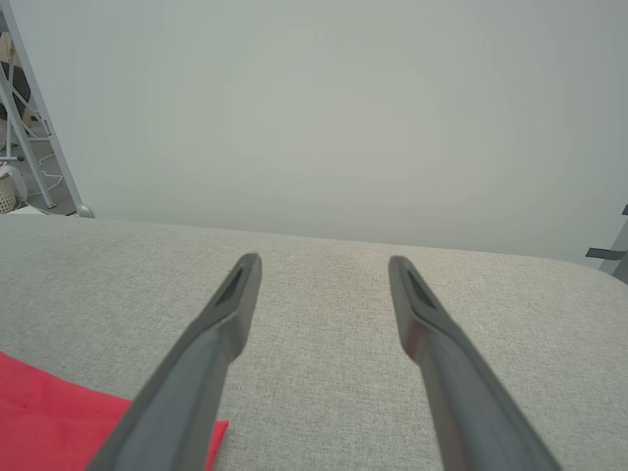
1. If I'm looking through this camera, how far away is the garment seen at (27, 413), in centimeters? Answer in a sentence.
The camera is separated from the garment seen at (27, 413) by 21.4cm.
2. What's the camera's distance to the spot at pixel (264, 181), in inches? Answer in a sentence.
From the viewpoint of this photo, the spot at pixel (264, 181) is 24.2in away.
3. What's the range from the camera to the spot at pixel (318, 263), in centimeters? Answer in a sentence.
The range from the camera to the spot at pixel (318, 263) is 37.4cm.
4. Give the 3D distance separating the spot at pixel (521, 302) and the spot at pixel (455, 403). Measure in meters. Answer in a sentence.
The straight-line distance between the spot at pixel (521, 302) and the spot at pixel (455, 403) is 0.332m.
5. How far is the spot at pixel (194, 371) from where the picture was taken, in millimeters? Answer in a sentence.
From the lens, the spot at pixel (194, 371) is about 67mm away.
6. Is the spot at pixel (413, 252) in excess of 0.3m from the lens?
Yes
